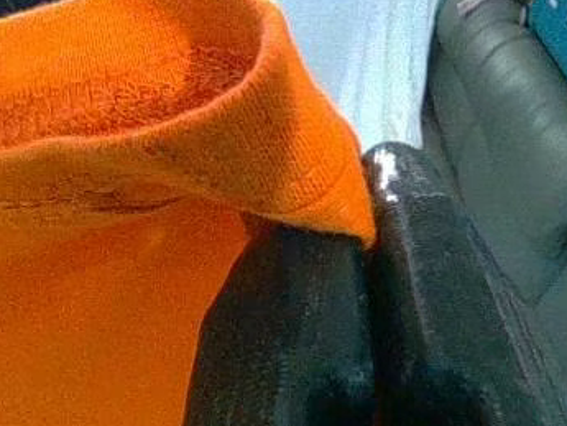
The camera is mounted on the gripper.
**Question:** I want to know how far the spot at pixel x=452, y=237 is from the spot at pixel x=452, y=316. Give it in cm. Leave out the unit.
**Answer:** 1.0

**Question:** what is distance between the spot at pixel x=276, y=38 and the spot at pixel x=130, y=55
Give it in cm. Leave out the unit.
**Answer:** 2.1

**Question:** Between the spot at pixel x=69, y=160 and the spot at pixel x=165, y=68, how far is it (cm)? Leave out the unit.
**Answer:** 1.7

